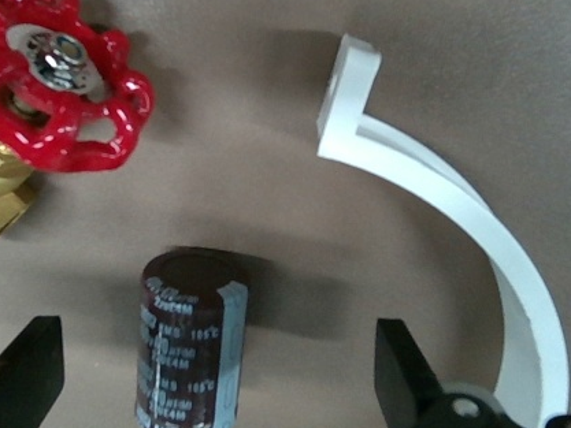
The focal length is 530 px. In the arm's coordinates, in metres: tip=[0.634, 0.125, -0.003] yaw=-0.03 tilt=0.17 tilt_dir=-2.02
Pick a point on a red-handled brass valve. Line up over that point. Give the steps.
Red-handled brass valve: at (36, 79)
Going straight down, the gripper lands at: (218, 346)
Gap right in the image ≈ -0.029 m
Gap up in the image ≈ 0.088 m
Image right, in the arm's axes = (cos(yaw), sin(yaw)) = (cos(-0.03), sin(-0.03)) = (1.000, -0.030)
Image up, in the arm's axes = (-sin(yaw), cos(yaw)) = (0.030, 1.000)
Move = gap right · image right + gap up · image up = -0.029 · (1.000, -0.030) + 0.088 · (0.030, 1.000) = (-0.026, 0.089) m
Target = tip + move = (0.634, 0.125) + (-0.026, 0.089) = (0.608, 0.214) m
Length of the move = √((-0.026)² + 0.089²) = 0.093 m
Lined up before the move (within 0.02 m)? 0.093 ≥ 0.02, so no
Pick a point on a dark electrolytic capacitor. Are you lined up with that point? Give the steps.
Dark electrolytic capacitor: at (192, 346)
Going straight down, the gripper lands at: (218, 346)
Gap right in the image ≈ -0.003 m
Gap up in the image ≈ 0.018 m
Image right, in the arm's axes = (cos(yaw), sin(yaw)) = (cos(-0.03), sin(-0.03)) = (1.000, -0.030)
Image up, in the arm's axes = (-sin(yaw), cos(yaw)) = (0.030, 1.000)
Move = gap right · image right + gap up · image up = -0.003 · (1.000, -0.030) + 0.018 · (0.030, 1.000) = (-0.002, 0.018) m
Target = tip + move = (0.634, 0.125) + (-0.002, 0.018) = (0.632, 0.143) m
Length of the move = √((-0.002)² + 0.018²) = 0.018 m
Lined up (within 0.02 m)? 0.018 < 0.02, so yes
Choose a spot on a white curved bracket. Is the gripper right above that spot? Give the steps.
White curved bracket: at (453, 209)
Going straight down, the gripper lands at: (218, 346)
Gap right in the image ≈ 0.060 m
Gap up in the image ≈ 0.055 m
Image right, in the arm's axes = (cos(yaw), sin(yaw)) = (cos(-0.03), sin(-0.03)) = (1.000, -0.030)
Image up, in the arm's axes = (-sin(yaw), cos(yaw)) = (0.030, 1.000)
Move = gap right · image right + gap up · image up = 0.060 · (1.000, -0.030) + 0.055 · (0.030, 1.000) = (0.062, 0.053) m
Target = tip + move = (0.634, 0.125) + (0.062, 0.053) = (0.696, 0.178) m
Length of the move = √(0.062² + 0.053²) = 0.082 m
Lined up (within 0.02 m)? 0.082 ≥ 0.02, so no
